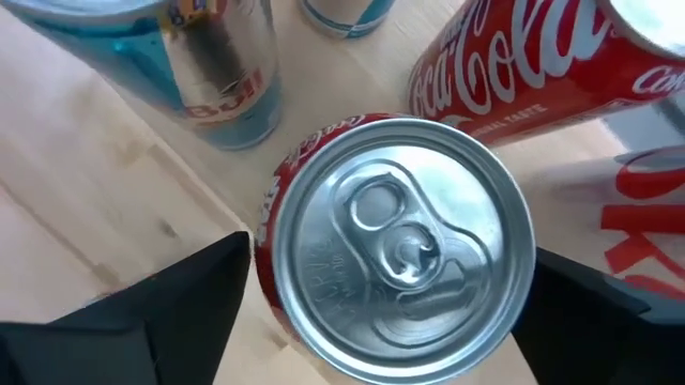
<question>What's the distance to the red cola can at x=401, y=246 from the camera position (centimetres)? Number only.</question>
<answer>7.0</answer>
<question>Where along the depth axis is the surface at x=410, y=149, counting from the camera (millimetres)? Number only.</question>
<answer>71</answer>
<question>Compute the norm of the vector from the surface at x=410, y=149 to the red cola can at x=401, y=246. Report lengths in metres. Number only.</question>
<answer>0.020</answer>
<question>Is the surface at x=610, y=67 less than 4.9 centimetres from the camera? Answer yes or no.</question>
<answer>No.</answer>
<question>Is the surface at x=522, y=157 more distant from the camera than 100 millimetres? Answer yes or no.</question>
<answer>Yes.</answer>
